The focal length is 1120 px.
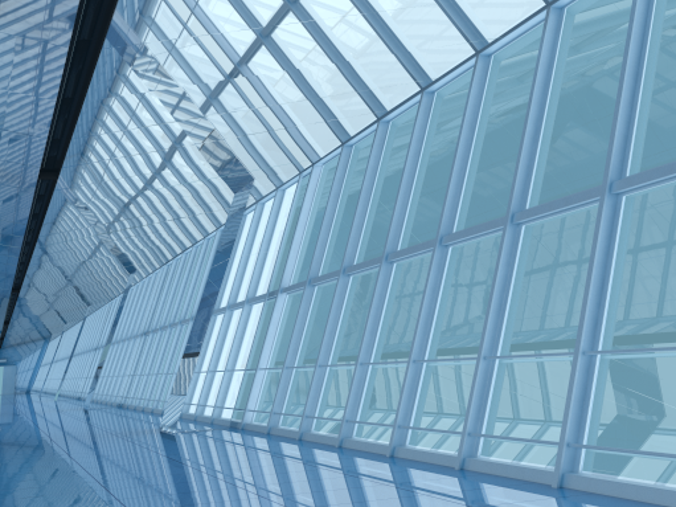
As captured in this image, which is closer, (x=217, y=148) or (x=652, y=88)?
(x=217, y=148)

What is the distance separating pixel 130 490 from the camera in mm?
11037

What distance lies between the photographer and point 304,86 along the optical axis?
13.2m

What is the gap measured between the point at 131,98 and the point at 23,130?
1.85 meters

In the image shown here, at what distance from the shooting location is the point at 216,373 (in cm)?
2082

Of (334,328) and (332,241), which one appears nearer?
(334,328)

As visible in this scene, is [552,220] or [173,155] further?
[552,220]

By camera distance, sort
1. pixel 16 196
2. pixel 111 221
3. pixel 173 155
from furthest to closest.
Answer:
pixel 111 221, pixel 16 196, pixel 173 155

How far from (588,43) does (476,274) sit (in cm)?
1167

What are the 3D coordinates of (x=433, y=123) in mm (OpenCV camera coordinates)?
(2974, -4039, 35586)

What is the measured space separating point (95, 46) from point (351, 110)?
625 centimetres

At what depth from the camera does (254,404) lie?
2047 cm

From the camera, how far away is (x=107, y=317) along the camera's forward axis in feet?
195

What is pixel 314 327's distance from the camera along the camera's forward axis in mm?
33686

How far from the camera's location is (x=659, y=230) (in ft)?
124

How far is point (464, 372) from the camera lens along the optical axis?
1225 inches

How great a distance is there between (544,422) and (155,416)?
10.8 m

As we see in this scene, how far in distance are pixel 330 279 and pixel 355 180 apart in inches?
722

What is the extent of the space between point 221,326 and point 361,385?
6.60 m

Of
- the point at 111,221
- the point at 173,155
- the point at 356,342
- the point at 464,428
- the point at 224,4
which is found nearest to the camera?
the point at 224,4

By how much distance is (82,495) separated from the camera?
10865mm

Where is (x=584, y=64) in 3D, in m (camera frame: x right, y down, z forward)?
(8.63, -6.50, 38.71)

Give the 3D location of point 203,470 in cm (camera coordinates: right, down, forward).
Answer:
(-133, 212, 1260)
